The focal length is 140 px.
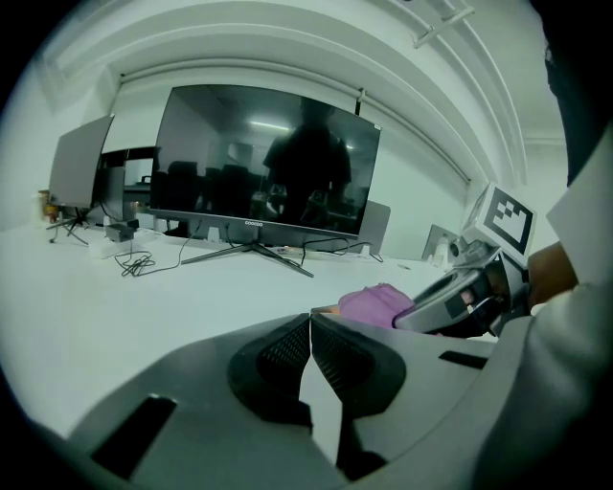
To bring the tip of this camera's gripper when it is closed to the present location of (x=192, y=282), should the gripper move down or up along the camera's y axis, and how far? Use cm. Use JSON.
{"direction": "down", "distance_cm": 2.3}

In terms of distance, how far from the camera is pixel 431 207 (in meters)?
1.029

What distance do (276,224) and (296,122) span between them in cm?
26.4

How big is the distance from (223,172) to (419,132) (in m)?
1.362

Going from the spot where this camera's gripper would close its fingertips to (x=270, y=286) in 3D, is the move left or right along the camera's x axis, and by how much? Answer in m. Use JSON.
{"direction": "left", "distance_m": 0.085}

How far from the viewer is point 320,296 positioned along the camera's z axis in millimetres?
290

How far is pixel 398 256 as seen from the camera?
1062 mm

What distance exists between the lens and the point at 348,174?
14.28 inches

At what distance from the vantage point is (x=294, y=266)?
384 millimetres

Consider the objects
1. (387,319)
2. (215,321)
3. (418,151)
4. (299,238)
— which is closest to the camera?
(387,319)

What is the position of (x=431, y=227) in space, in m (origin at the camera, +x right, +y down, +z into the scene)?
(0.751, -0.101, 0.718)

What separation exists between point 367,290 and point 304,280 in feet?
0.625

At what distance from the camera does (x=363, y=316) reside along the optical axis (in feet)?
0.492

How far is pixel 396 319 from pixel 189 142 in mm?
511

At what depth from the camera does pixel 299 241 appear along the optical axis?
0.543 meters

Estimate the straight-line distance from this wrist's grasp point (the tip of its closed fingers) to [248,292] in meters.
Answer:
0.193

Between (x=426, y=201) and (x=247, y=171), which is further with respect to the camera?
(x=426, y=201)

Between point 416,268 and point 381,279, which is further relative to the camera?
point 416,268

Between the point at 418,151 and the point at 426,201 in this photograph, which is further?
the point at 426,201

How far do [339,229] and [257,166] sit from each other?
27.5cm

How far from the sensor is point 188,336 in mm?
134

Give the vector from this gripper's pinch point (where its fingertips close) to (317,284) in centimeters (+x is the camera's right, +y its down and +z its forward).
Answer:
(1.5, 4.3, 22.3)

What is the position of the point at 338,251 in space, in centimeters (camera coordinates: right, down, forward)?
(12.9, 3.0, 59.3)

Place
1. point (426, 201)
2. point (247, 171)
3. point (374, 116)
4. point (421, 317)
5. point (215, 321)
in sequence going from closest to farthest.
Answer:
point (421, 317) → point (215, 321) → point (247, 171) → point (374, 116) → point (426, 201)

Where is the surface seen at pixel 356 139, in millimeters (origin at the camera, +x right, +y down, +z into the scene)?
(135, -288, 334)

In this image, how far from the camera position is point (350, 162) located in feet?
1.156

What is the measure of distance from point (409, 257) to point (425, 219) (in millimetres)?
367
